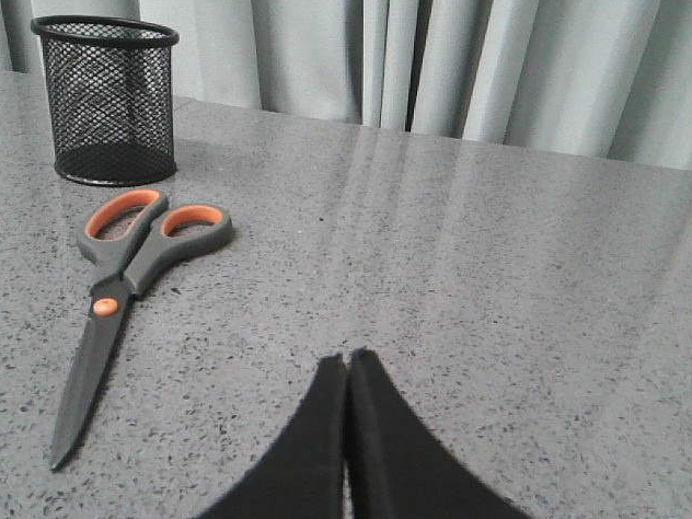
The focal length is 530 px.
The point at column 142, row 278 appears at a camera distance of 259 millimeters.
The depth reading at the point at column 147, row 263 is 270 millimeters.
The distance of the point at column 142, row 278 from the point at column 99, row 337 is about 42 millimeters.
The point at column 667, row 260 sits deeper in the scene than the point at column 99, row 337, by 138 millimeters.
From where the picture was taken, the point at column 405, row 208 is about 392 millimeters away.
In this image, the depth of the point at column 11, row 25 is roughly 609 millimeters.
